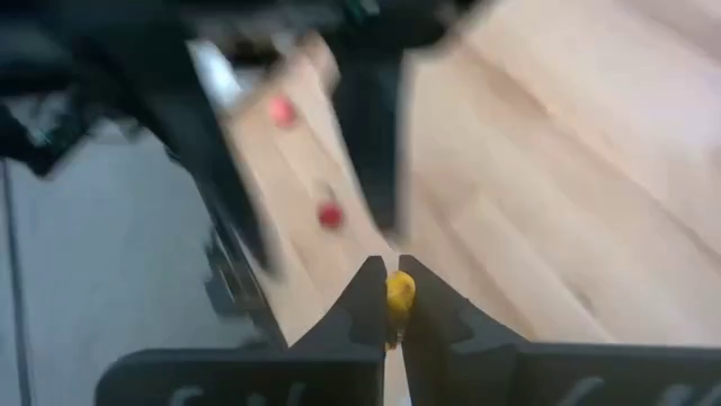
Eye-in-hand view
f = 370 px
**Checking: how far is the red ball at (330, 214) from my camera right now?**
38.0 centimetres.

